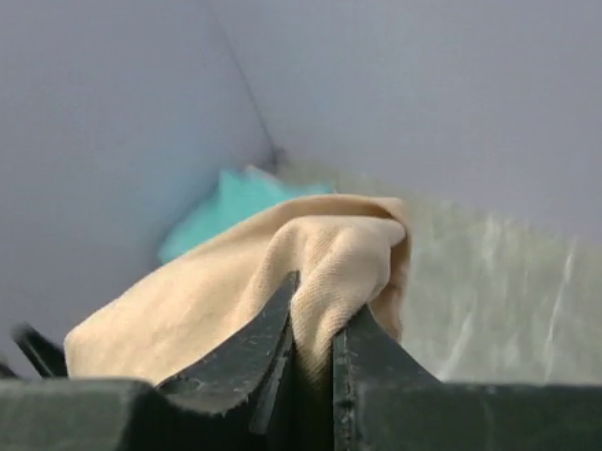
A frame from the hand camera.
(1) I want to know how far the point at (530, 358) is from the camera. (Unit: metres) Digits only.
Solution: 0.606
(2) The point at (519, 65) closer than 0.97 metres to the lens?
Solution: Yes
(3) closer one? the point at (556, 136) / the point at (56, 376)
Solution: point at (56, 376)
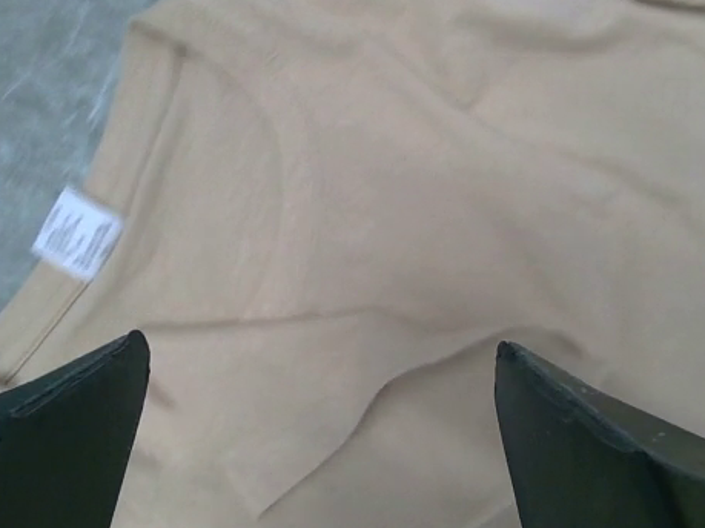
(4) I want to know how far the point at (464, 330) is from the camera. (Unit: metres) Digits only.
Solution: 0.251
(5) The point at (658, 516) closer than 0.04 metres to the lens?
Solution: No
